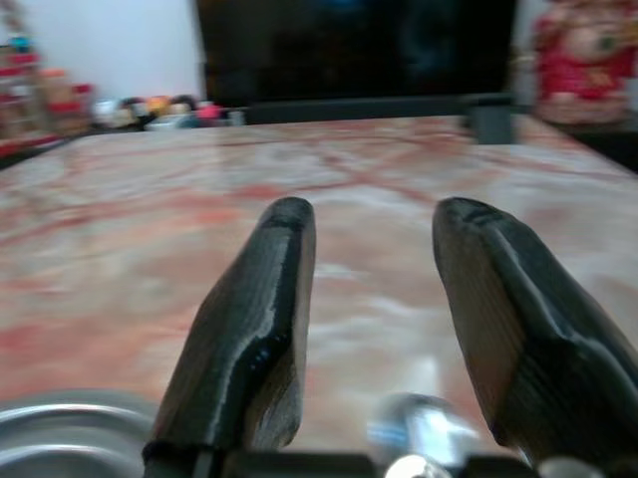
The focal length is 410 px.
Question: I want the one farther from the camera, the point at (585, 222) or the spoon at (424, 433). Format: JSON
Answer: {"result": "point at (585, 222)"}

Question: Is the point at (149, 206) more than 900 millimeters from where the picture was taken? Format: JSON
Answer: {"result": false}

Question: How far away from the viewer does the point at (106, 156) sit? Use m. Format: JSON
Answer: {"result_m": 0.784}

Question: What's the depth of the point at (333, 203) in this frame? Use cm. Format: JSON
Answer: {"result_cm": 42.9}

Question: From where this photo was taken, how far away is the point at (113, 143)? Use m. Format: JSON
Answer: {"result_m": 0.869}

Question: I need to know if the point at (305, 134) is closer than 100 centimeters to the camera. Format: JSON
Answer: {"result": true}

